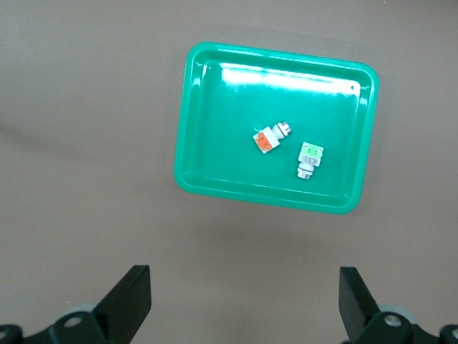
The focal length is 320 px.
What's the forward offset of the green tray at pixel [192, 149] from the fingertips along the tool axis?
Approximately 42.0 cm
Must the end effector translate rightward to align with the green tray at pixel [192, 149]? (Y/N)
N
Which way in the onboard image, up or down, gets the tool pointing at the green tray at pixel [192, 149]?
Up
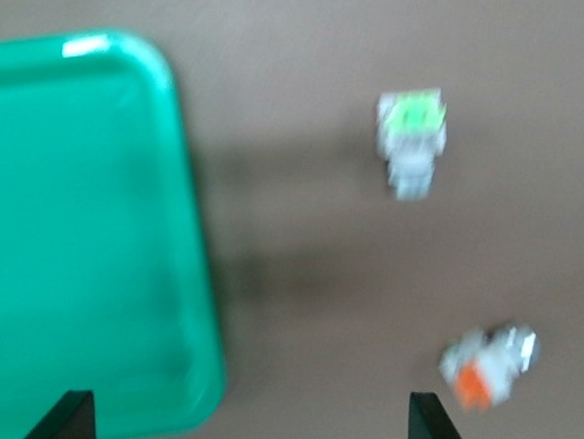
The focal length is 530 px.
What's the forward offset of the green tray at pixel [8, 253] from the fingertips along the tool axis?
Approximately 19.4 cm
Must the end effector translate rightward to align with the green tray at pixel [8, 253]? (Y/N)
N
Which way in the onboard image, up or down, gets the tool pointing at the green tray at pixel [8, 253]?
Up
